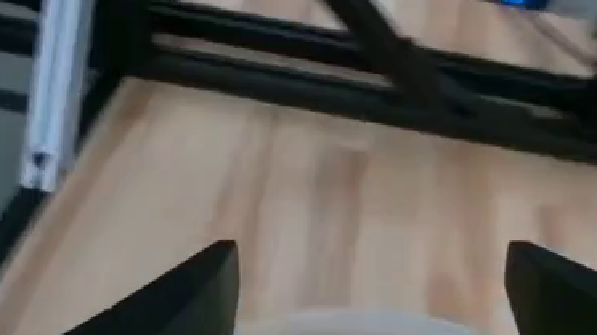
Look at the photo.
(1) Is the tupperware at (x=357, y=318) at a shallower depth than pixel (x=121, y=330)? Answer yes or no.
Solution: no
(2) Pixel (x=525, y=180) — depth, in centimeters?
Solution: 34.1 cm
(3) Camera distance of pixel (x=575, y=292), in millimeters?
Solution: 79 mm
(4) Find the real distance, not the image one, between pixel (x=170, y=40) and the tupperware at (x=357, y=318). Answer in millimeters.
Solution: 257 mm
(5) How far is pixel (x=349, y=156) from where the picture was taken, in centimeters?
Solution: 34.9 cm
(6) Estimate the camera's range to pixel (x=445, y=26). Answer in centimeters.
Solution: 43.3 cm
